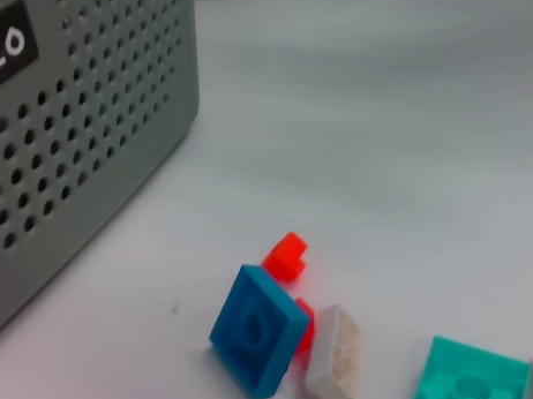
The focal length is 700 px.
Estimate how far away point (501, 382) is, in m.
0.227
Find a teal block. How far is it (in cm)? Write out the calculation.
Location: (468, 381)
Edge pixels: (423, 376), (526, 388)
Span in pixels = √((526 - 423)² + (388 - 376)²) = 104 px
True span ≈ 3.2 cm
Distance from the camera = focal length · true span / span in pixels = 700 · 3.2 / 104 = 21.5 cm
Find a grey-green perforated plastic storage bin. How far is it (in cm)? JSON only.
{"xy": [62, 73], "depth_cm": 25.6}
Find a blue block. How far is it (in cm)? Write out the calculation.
Location: (261, 324)
Edge pixels: (236, 378), (279, 286)
Span in pixels = √((279 - 236)² + (378 - 286)²) = 102 px
True span ≈ 3.4 cm
Distance from the camera = focal length · true span / span in pixels = 700 · 3.4 / 102 = 23.3 cm
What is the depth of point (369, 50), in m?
0.468
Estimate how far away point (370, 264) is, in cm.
29.1
